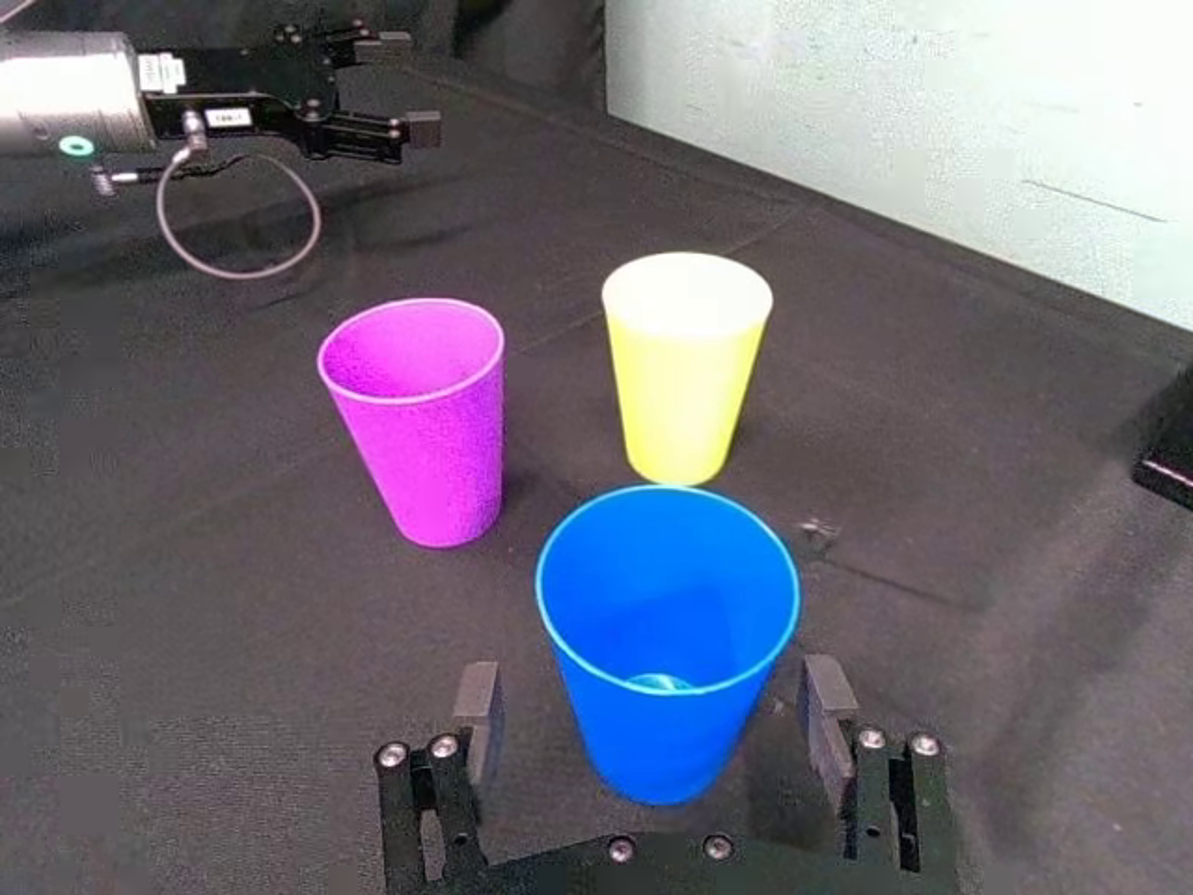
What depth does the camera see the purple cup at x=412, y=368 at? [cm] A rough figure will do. 29
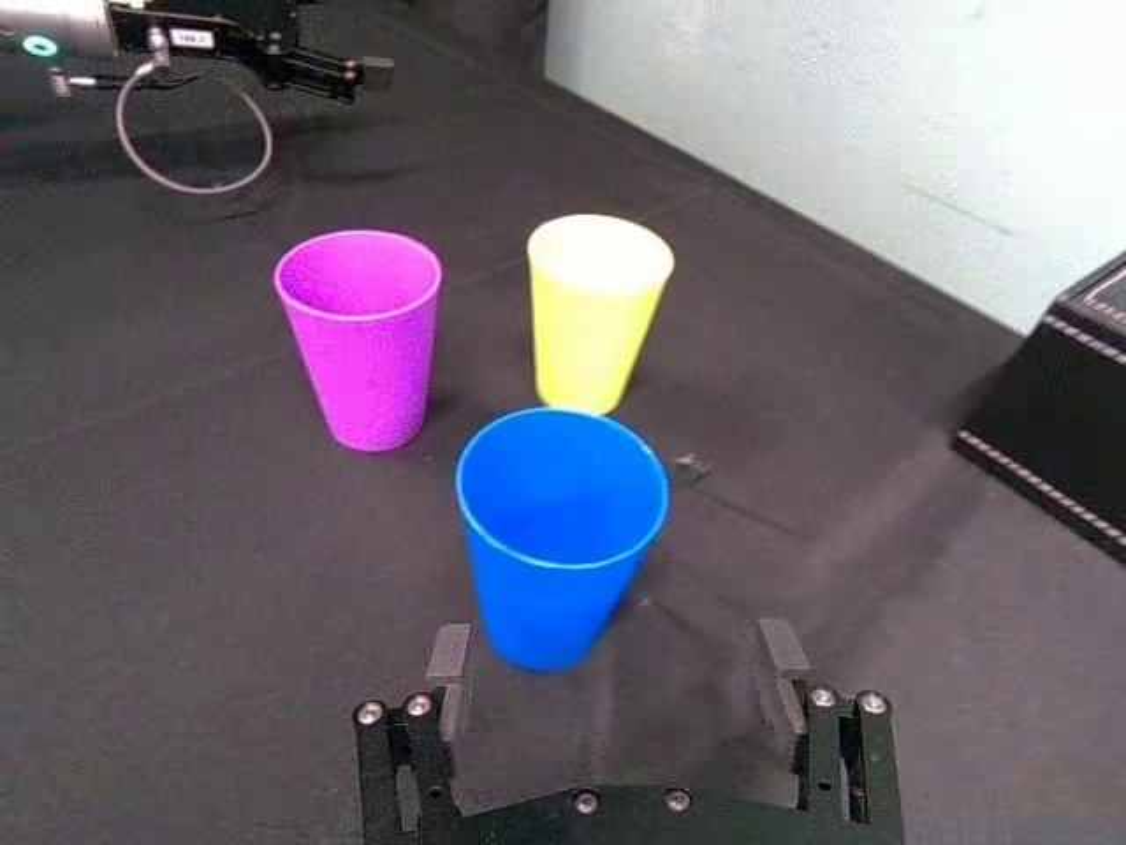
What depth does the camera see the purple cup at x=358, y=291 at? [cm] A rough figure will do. 31
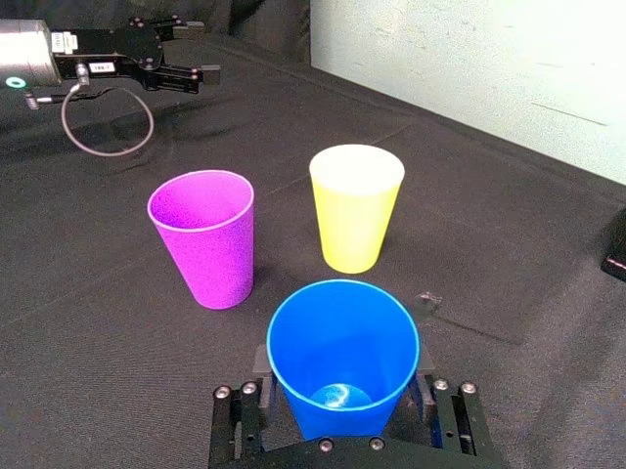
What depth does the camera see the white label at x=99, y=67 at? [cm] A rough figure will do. 37
